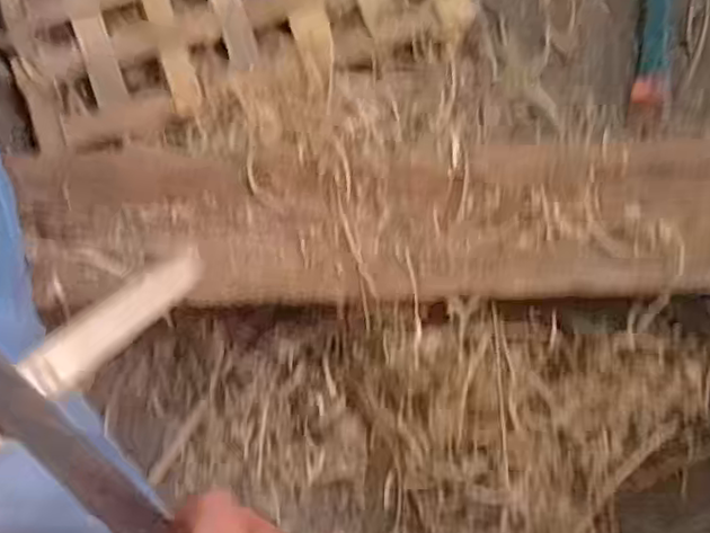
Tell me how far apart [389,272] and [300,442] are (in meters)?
0.141

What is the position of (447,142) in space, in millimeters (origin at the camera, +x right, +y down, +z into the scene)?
(67, -89, 525)

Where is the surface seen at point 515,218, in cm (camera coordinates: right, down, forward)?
(11.5, -3.5, 52.4)

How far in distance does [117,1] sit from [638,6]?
16.48 inches

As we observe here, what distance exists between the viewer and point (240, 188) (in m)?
0.524

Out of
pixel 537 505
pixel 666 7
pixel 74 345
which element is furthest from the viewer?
pixel 666 7

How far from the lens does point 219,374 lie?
0.543m

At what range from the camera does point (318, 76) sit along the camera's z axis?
1.799 ft

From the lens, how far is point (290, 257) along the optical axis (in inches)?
20.46

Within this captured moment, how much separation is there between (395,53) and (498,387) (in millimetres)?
268

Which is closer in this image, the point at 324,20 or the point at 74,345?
the point at 74,345

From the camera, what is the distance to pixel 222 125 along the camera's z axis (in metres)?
0.558

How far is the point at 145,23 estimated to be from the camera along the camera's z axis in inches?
22.70

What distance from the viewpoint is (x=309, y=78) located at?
21.64 inches

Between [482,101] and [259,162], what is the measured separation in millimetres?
183

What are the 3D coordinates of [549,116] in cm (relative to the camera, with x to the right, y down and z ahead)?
(15.3, -11.8, 57.4)

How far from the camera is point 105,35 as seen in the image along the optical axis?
1.880 feet

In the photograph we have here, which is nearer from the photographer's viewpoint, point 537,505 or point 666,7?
point 537,505

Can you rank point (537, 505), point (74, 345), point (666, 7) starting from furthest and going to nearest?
point (666, 7), point (537, 505), point (74, 345)

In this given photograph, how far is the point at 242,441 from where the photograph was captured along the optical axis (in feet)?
1.768

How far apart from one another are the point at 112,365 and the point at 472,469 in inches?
10.88

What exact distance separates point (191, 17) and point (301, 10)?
0.087 m
